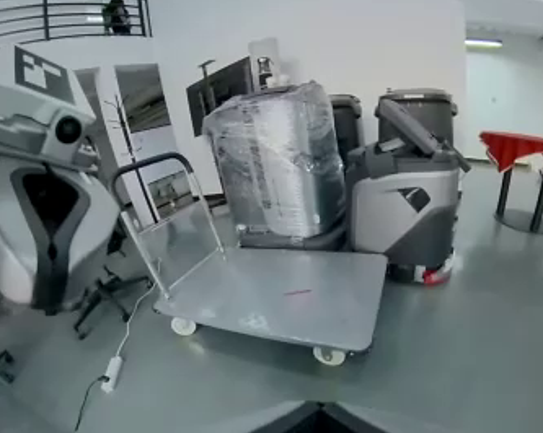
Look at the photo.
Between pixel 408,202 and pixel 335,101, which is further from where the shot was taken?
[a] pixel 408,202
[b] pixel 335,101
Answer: b
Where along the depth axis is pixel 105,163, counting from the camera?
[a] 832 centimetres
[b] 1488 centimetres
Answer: a
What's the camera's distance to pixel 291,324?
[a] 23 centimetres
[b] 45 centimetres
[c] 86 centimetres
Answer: c
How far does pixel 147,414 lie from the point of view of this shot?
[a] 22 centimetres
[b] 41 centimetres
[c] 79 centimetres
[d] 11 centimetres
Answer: c
